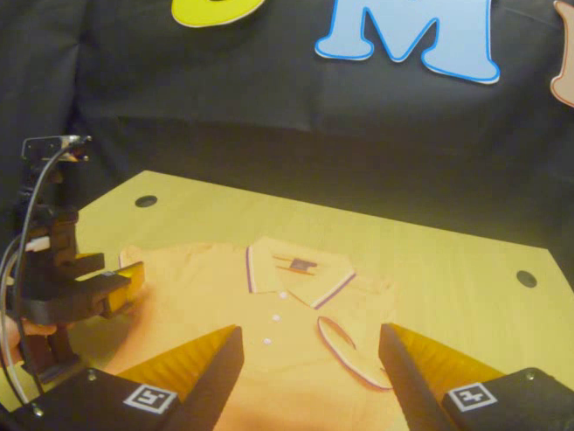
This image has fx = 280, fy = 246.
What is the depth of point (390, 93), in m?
0.465
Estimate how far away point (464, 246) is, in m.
0.510
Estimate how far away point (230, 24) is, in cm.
45.6
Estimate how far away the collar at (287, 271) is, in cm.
43.1
